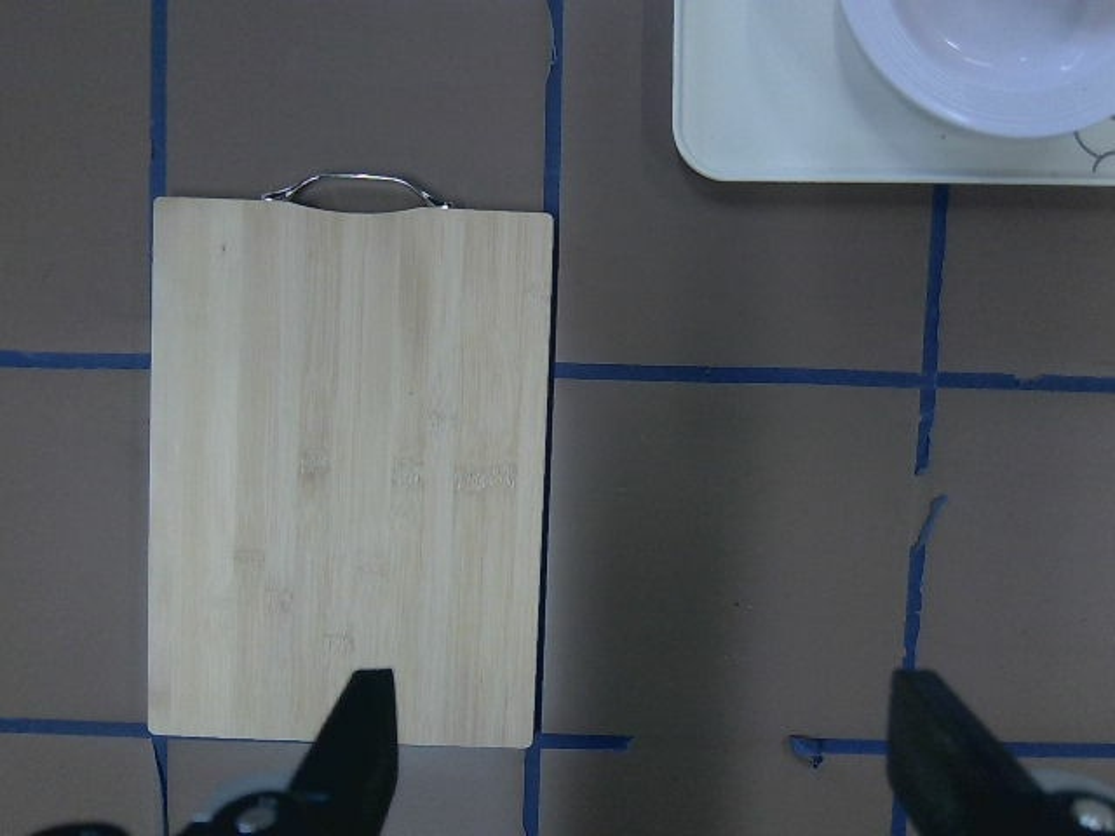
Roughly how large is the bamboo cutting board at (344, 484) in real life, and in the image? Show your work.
Real span ~ 29.6 cm
Endpoints: (338, 692), (354, 215)
Apparent span = sqrt((354 - 338)**2 + (692 - 215)**2) = 477 px
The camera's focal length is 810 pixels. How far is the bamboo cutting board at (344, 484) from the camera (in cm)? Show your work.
Distance from the camera = focal length * real span / apparent span = 810 * 29.6 / 477 = 50.3 cm
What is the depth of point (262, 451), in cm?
49.8
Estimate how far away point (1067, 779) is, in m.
0.52
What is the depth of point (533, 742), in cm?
52.0
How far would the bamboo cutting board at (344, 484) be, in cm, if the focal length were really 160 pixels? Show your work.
Distance from the camera = focal length * real span / apparent span = 160 * 29.6 / 477 = 9.9 cm
